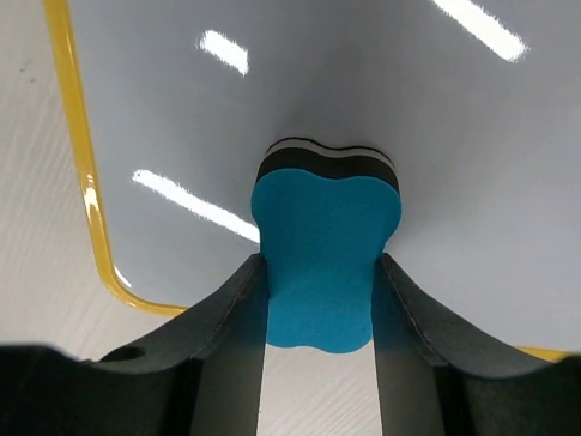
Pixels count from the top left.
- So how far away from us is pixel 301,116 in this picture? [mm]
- 136mm.
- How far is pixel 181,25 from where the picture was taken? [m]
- 0.123m.
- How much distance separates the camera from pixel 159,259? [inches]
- 6.9in.
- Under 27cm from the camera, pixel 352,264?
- Yes.
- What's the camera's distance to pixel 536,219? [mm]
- 150mm.
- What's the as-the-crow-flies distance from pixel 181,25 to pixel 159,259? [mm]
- 87mm.
